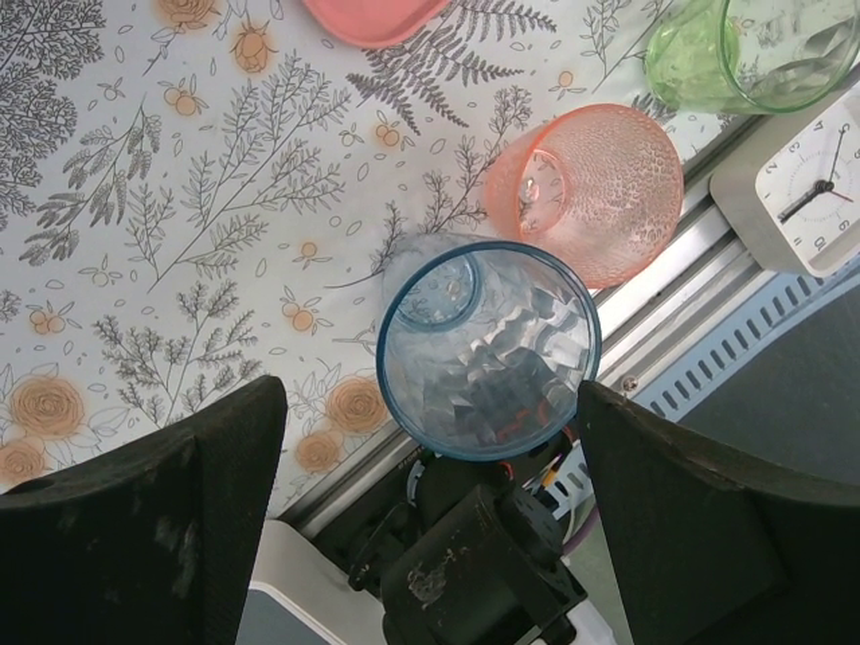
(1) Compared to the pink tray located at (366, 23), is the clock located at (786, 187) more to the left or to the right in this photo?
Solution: Right.
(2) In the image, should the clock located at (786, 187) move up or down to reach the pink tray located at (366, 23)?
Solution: Up.
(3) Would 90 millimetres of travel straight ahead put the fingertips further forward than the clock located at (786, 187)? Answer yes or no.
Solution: No.
